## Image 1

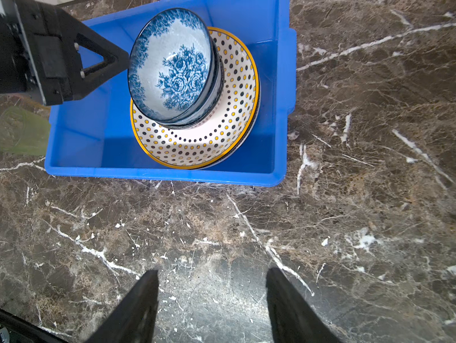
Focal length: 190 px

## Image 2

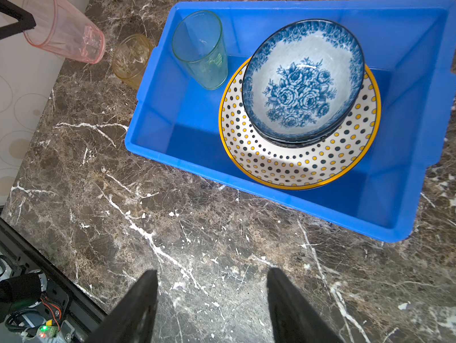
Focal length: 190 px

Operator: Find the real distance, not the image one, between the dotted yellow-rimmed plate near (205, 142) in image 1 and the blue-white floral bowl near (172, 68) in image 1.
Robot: The distance is about 107 mm.
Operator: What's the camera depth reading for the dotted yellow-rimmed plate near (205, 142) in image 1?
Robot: Depth: 292 mm.
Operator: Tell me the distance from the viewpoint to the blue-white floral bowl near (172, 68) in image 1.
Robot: Close to 260 mm.
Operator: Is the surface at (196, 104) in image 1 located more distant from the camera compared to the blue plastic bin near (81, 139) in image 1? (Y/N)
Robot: N
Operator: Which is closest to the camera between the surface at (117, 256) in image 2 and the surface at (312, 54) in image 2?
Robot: It's the surface at (312, 54) in image 2.
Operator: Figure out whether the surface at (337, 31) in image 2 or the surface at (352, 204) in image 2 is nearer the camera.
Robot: The closer one is the surface at (337, 31) in image 2.
